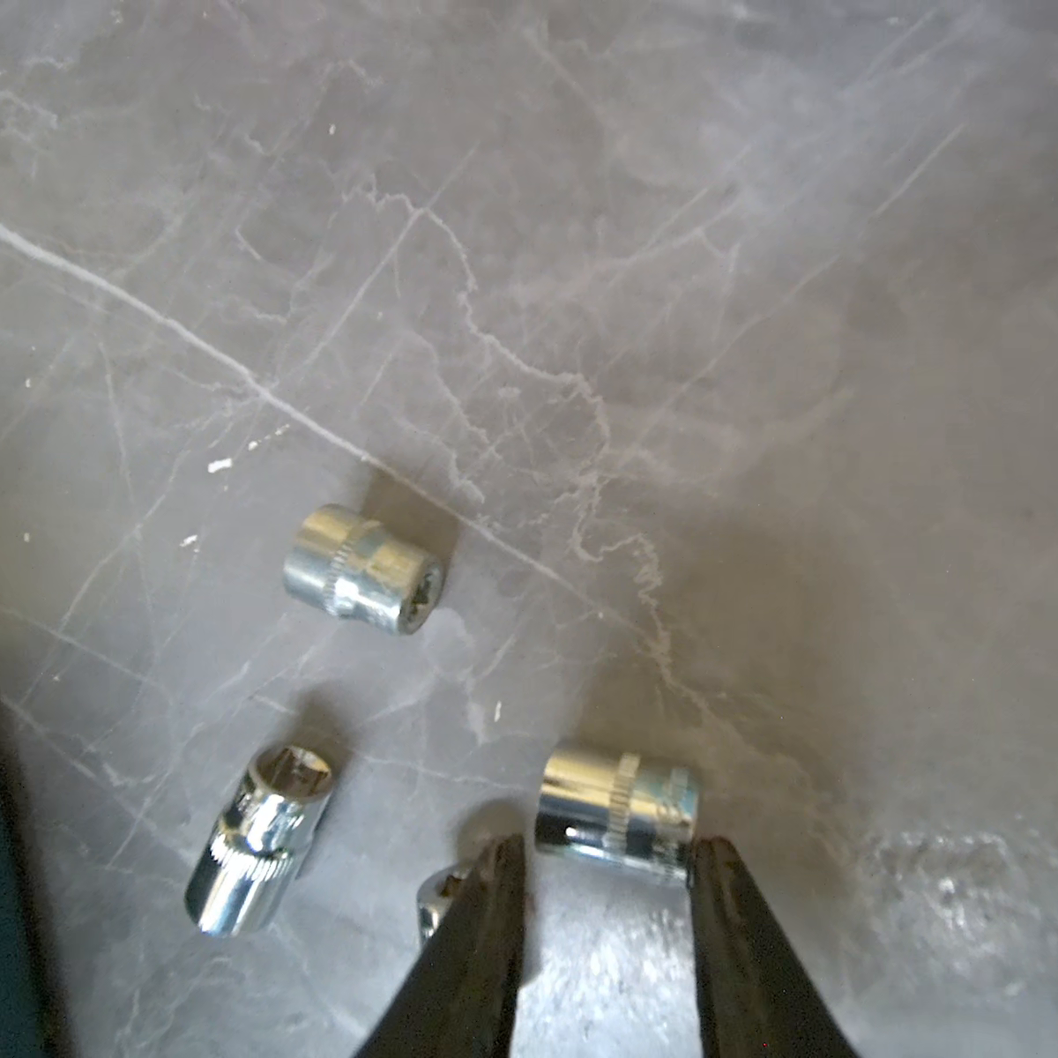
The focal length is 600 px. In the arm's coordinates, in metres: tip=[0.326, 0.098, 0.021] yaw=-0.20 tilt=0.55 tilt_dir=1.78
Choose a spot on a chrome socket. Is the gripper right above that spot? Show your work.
Chrome socket: at (358, 575)
Where the gripper would land: (610, 827)
Error right in the image ≈ -0.041 m
Error up in the image ≈ 0.044 m
Image right, in the arm's axes = (cos(yaw), sin(yaw)) = (cos(-0.20), sin(-0.20)) = (0.980, -0.199)
Image up, in the arm's axes = (-sin(yaw), cos(yaw)) = (0.199, 0.980)
Move = error right × image right + error up × image up = -0.041 × (0.980, -0.199) + 0.044 × (0.199, 0.980) = (-0.031, 0.051) m
New position = tip + move = (0.326, 0.098) + (-0.031, 0.051) = (0.295, 0.149) m
Distance to move = √((-0.031)² + 0.051²) = 0.060 m
Lined up (within 0.02 m)? 0.060 ≥ 0.02, so no
